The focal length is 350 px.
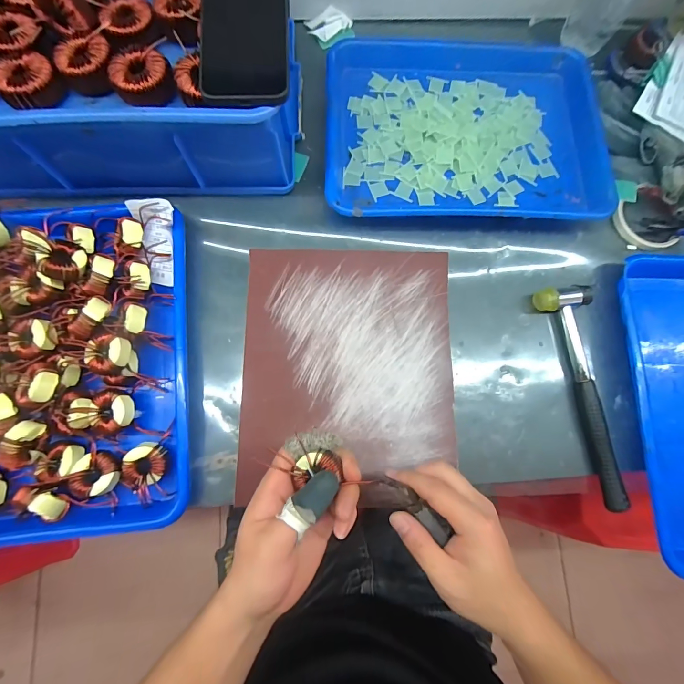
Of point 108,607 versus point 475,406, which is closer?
point 475,406

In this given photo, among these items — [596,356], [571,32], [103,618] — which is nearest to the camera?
[596,356]

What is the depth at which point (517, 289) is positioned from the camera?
417mm

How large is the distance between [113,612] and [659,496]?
4.970ft

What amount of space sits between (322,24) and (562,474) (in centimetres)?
62.4

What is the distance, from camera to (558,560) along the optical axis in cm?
99.4

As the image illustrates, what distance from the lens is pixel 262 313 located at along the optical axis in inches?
15.52

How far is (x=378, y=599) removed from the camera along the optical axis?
0.404 meters

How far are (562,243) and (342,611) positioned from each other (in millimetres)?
499

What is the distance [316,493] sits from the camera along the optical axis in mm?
260

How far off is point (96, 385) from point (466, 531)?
375 mm

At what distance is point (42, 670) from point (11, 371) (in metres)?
1.163

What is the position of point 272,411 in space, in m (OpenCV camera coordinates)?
(-0.074, 0.074, 0.371)

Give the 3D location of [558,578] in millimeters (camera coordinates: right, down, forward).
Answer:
(608, 665, 981)

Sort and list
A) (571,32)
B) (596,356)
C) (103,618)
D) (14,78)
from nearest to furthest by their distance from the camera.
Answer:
(14,78) < (596,356) < (571,32) < (103,618)

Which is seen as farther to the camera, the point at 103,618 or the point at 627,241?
the point at 103,618

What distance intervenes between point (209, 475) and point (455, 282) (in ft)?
1.125

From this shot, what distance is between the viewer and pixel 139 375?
35.3 cm

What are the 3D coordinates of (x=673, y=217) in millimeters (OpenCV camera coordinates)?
(399, -150, 421)

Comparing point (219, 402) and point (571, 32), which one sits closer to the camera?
point (219, 402)

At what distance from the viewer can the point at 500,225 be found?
1.375 ft

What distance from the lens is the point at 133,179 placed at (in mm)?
406

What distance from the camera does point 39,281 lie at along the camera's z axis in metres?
0.338
